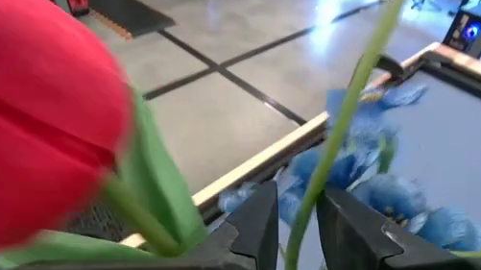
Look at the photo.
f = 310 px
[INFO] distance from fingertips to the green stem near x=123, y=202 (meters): 0.056
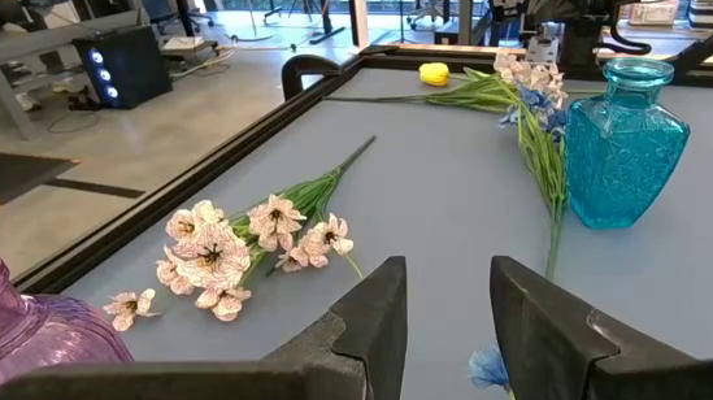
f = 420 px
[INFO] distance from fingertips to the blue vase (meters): 0.246
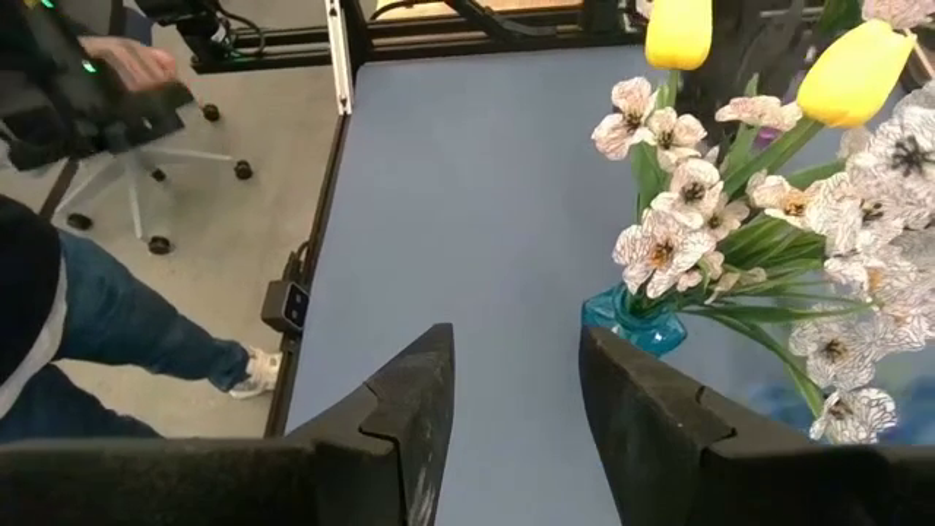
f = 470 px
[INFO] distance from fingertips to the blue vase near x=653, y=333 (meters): 0.313
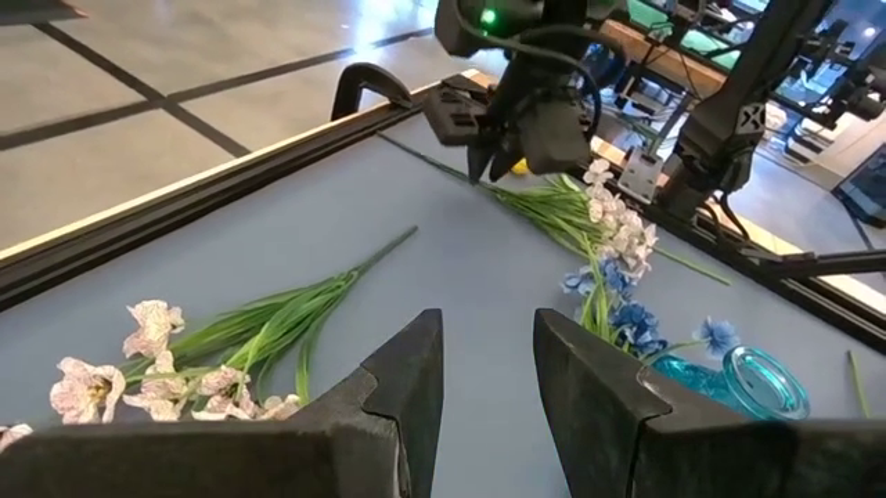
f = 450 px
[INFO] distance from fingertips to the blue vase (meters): 0.213
